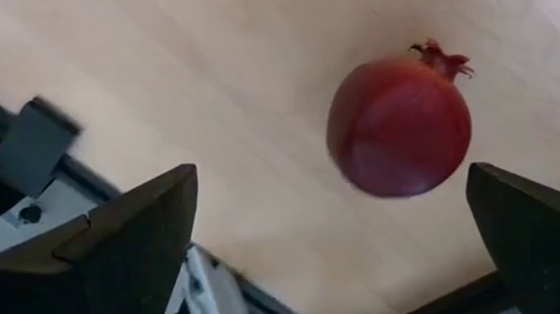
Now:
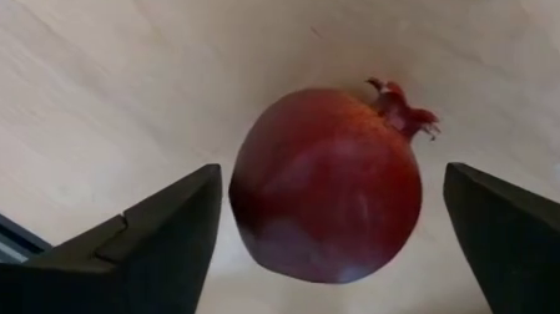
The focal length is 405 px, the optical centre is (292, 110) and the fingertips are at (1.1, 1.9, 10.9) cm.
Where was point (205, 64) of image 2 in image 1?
[290, 46]
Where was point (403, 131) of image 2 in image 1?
[446, 74]
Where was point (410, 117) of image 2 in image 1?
[449, 62]
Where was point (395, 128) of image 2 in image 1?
[440, 73]
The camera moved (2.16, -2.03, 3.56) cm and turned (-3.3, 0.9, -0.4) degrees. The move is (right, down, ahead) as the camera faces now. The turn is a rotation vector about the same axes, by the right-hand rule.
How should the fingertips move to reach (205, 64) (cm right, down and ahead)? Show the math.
Match in image 1: (290, 46)
Lens distortion: small
With the camera's turn undone = (290, 46) rotated by (3.3, -0.9, 0.4) degrees = (284, 22)
Shift in x = 284 - 205 = 79 px
Pixels from centre = 284 - 292 = -8 px
Depth = (focal length * move right - pixels from centre * move ahead) / shift = (405 * 2.16 - (-8) * 3.56) / 79 = (874.8 - (-28.48)) / 79 = 903.28 / 79 = 11.4 cm
Right of the camera = (x - centre x) * depth / focal length = (205 - 292) * 11.4 / 405 = -2.4 cm
Down from the camera = (y - centre y) * depth / focal length = (64 - 110) * 11.4 / 405 = -1.3 cm
From the fingertips = (right, down, depth) - fingertips = (-2.4, -1.3, 11.4) - (1.1, 1.9, 10.9) = (-3.5, -3.2, 0.5) cm
Between the fingers? no
